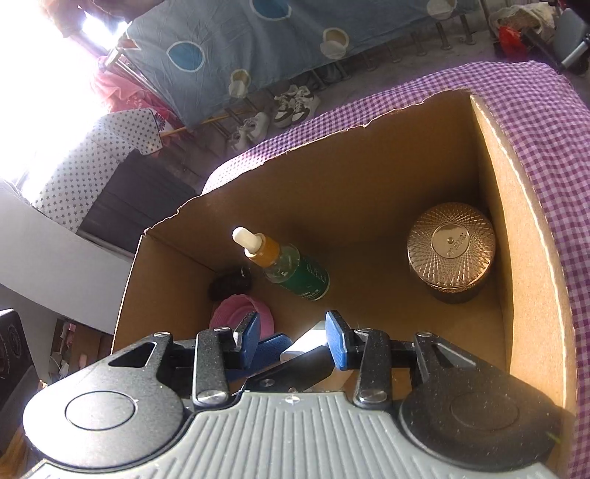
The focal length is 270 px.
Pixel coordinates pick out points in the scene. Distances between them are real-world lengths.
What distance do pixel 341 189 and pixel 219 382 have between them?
135 millimetres

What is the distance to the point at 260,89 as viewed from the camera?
126.9cm

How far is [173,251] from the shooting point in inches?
10.73

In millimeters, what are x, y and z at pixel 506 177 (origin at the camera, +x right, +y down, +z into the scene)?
(85, -30, 83)

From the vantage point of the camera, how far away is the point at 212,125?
1.536 m

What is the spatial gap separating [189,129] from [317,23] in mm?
996

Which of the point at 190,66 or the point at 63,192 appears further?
the point at 190,66

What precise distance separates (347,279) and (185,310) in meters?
0.172

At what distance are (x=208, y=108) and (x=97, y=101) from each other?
748mm

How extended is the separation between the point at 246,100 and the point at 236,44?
0.386 m

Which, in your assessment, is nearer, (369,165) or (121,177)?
(369,165)

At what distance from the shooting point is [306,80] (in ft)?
3.980

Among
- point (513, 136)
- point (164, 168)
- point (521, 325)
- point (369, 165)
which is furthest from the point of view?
point (164, 168)

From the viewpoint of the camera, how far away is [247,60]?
1.110 m

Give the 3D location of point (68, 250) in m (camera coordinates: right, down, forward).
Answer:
(-0.749, -0.005, 0.697)

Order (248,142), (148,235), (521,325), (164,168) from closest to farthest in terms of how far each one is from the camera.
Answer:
(521,325)
(148,235)
(164,168)
(248,142)

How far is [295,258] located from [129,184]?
1.061 m

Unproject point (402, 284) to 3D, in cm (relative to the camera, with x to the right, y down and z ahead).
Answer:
(7.9, 2.4, 18.8)

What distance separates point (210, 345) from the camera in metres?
0.082

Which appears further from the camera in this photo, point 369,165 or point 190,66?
point 190,66

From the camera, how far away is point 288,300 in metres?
0.243

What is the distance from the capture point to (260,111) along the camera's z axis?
143.7 centimetres

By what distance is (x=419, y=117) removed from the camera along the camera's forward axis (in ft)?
0.367
